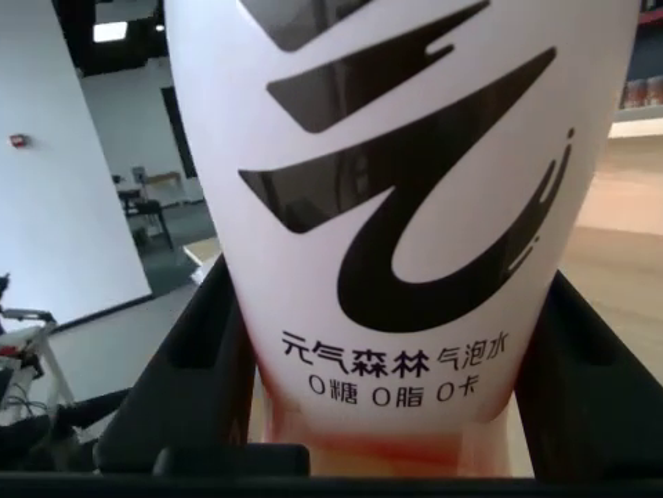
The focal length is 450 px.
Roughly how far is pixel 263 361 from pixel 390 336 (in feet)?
0.097

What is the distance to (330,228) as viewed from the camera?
0.197ft

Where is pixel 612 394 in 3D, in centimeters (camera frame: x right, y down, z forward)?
(4.4, 2.3, 7.0)

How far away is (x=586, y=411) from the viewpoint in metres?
0.068

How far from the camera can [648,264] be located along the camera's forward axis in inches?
20.84

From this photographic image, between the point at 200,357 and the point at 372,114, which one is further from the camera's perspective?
the point at 200,357

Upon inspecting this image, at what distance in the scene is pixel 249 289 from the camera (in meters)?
0.076

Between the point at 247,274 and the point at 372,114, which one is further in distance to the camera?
the point at 247,274

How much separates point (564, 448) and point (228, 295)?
2.71 inches

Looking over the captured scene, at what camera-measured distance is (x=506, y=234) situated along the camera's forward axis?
0.198 ft

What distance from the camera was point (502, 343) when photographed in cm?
7.3

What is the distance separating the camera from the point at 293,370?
0.079 meters

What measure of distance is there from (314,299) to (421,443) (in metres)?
0.037

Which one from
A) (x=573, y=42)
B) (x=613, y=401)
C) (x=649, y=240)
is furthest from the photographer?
(x=649, y=240)

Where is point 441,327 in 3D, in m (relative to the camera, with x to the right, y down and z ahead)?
(0.016, 0.012, 0.067)

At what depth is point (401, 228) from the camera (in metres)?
0.059

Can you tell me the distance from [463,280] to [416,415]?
0.094 feet

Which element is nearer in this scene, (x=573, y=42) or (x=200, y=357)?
(x=573, y=42)

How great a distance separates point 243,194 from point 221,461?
0.120ft

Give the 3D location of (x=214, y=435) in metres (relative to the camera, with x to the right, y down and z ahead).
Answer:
(-0.017, 0.028, 0.068)

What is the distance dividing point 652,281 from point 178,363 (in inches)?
21.91

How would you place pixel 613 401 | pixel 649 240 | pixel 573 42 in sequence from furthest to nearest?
pixel 649 240 → pixel 613 401 → pixel 573 42

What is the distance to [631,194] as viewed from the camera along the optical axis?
2.054 ft
